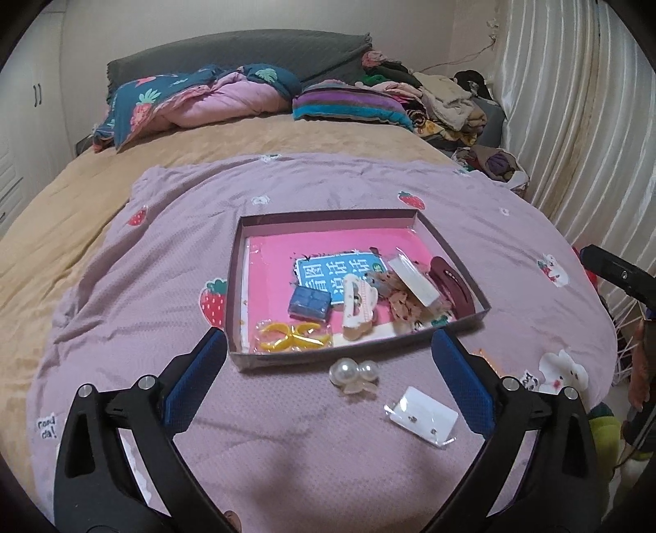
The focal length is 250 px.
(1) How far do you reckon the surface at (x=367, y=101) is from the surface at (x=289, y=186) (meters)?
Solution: 0.869 meters
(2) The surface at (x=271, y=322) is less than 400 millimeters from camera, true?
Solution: yes
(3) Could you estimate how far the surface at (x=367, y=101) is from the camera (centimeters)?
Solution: Around 103.9 centimeters.
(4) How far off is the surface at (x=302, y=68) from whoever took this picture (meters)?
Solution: The camera is 1.490 meters from the surface at (x=302, y=68).
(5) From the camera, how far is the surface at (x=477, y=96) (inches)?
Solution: Maybe 57.9 inches.
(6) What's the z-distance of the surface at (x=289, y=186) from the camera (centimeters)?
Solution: About 50.0 centimeters from the camera.
